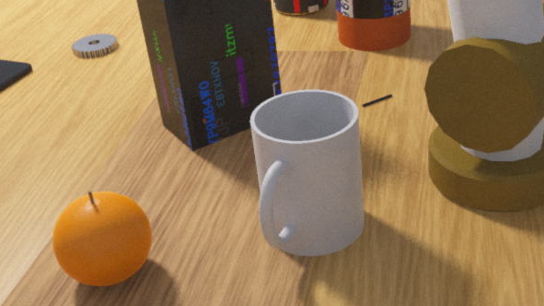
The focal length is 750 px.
[INFO] the gear seen at x=95, y=45 camera distance (cm): 94.9
[INFO] camera depth of the mug seen at x=309, y=171 (cm): 53.3
[INFO] distance to the point at x=420, y=83 minus distance to the point at x=77, y=260 (cm): 25.8
[INFO] depth reading for the point at x=492, y=198 (cm): 58.6
[INFO] distance from the point at x=463, y=186 to the point at x=420, y=83 (cm): 22.5
[INFO] the point at x=183, y=75 depth from viewpoint (cm): 68.4
[INFO] real distance the gear seen at x=95, y=45 to the mug seen at x=309, y=171 (cm): 50.5
